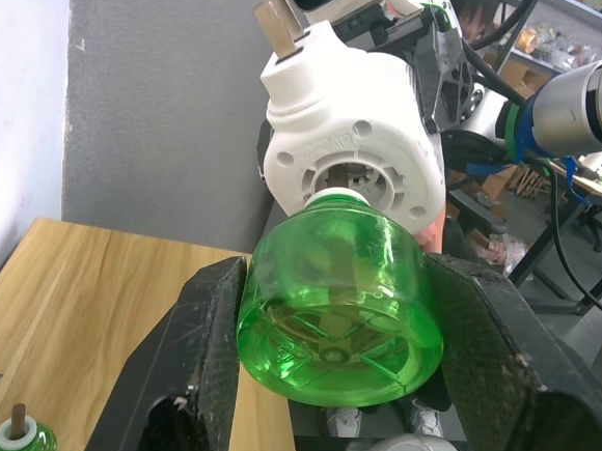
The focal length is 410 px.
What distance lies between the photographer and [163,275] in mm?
517

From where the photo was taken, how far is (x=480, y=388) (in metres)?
0.07

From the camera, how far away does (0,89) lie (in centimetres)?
38.6

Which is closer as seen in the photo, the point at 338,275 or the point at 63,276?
the point at 338,275

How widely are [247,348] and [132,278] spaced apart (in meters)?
0.45

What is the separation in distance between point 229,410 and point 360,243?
0.138ft

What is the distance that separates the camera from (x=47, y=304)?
0.42 metres

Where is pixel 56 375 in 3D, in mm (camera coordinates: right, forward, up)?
(-218, 359, -134)

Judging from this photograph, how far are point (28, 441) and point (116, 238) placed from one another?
0.31 m

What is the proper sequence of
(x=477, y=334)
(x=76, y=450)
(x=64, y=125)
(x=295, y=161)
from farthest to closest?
(x=64, y=125)
(x=76, y=450)
(x=295, y=161)
(x=477, y=334)

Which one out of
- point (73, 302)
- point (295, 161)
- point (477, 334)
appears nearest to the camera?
point (477, 334)

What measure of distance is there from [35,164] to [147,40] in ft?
0.88

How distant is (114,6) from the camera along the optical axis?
617mm

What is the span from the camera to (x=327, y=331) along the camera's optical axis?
0.274ft

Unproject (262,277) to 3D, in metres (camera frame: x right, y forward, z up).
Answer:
(-0.008, 0.089, -0.011)

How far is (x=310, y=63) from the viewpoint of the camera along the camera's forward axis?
11.1 centimetres

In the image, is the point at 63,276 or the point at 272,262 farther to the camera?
the point at 63,276

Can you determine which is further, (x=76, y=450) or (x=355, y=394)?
(x=76, y=450)

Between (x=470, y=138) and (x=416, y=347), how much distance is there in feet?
0.90

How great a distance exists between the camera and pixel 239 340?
0.09 metres

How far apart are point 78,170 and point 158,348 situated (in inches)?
29.98

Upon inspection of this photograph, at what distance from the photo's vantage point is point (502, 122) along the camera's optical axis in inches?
12.76

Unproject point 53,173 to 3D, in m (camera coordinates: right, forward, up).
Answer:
(-0.383, 0.632, 0.080)
